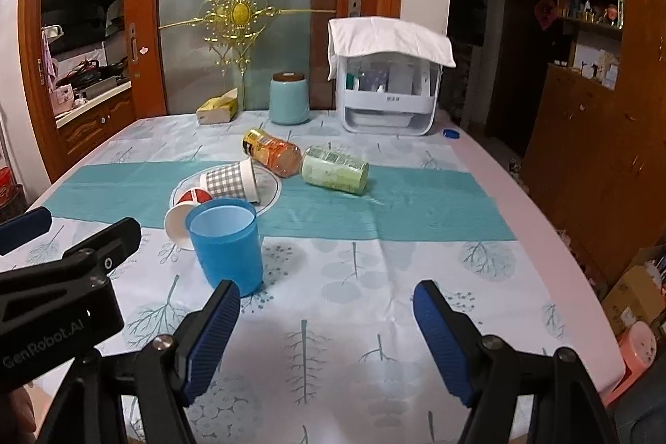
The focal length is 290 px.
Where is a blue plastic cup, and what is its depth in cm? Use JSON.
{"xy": [233, 255], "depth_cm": 26.5}
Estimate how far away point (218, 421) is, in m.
0.188
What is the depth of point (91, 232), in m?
0.372
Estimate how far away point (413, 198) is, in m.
0.487
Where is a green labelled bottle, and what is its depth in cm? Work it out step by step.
Pixel: (326, 169)
Opposite edges: (302, 162), (367, 178)
Apparent span = √((367 − 302)² + (178 − 162)²) = 67 px
Real span ≈ 11.1 cm
Distance = focal length × real span ÷ apparent span = 290 × 11.1 ÷ 67 = 48.0 cm
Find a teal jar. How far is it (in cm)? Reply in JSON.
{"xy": [287, 105], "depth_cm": 72.8}
